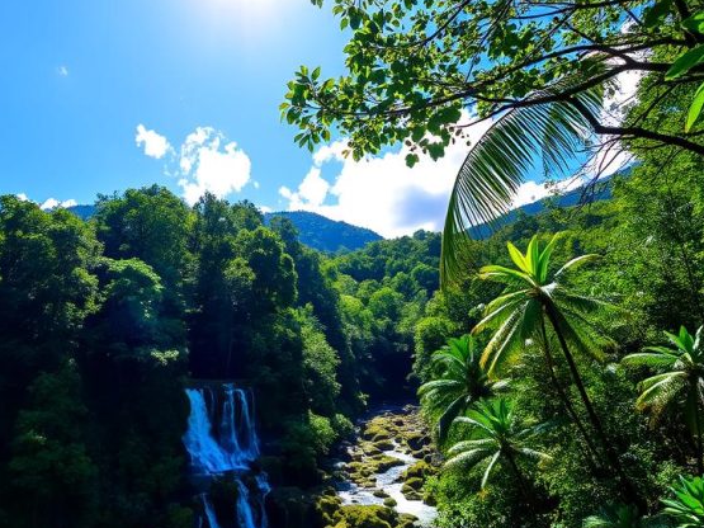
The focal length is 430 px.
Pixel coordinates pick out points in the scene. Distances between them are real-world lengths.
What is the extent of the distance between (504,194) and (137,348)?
2208cm

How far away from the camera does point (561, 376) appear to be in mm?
13195

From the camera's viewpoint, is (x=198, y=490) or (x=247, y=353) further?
(x=247, y=353)

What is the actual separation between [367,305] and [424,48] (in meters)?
61.3

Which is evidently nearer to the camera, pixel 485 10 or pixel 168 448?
pixel 485 10

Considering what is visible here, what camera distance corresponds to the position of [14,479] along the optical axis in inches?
599

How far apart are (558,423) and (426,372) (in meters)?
14.8

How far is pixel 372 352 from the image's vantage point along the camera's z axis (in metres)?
52.3

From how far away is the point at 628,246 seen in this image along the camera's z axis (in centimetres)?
1885

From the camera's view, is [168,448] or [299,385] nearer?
[168,448]

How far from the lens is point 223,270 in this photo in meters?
31.9

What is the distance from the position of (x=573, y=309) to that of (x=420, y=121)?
10.2 m

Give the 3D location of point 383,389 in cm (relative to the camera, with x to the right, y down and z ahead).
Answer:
(334, 1502, 4998)

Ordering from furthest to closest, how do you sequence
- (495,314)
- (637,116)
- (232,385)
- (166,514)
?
(232,385) > (166,514) > (495,314) > (637,116)

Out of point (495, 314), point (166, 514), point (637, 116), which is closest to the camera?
point (637, 116)

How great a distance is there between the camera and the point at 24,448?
51.0 ft

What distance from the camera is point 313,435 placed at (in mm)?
24712

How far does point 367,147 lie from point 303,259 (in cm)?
4617

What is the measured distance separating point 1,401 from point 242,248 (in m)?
19.7

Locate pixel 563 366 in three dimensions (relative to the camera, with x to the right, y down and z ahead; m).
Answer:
(6.24, 3.18, 13.26)

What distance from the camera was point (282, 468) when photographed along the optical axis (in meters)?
23.2

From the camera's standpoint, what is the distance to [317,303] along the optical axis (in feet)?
154

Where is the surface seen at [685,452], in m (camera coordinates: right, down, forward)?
(9.97, 5.81, 13.37)
